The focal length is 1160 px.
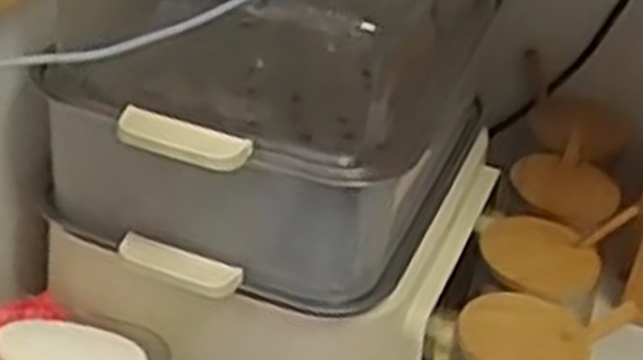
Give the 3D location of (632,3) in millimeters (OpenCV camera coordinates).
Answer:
(245, -139, 923)

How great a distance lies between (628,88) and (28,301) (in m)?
0.520

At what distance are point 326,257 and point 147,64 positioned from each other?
154 mm

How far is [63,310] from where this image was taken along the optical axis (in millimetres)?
738

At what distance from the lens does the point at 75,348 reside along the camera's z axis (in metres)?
0.711

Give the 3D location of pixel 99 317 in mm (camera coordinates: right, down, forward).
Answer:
(-140, 87, 733)

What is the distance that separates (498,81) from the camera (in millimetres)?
969

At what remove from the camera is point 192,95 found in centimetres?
66.5

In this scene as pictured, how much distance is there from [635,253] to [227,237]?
0.375 meters

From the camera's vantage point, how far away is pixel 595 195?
87.6cm

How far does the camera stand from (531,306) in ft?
2.468

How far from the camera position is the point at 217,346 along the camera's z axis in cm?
73.1

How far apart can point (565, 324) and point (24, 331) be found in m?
0.335

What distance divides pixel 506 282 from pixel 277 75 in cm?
21.8

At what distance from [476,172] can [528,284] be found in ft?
0.416

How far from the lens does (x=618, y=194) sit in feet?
2.879

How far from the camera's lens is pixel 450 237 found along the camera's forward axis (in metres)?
0.822

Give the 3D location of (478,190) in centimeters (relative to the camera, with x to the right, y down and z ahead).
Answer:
(11.5, 0.8, 86.3)
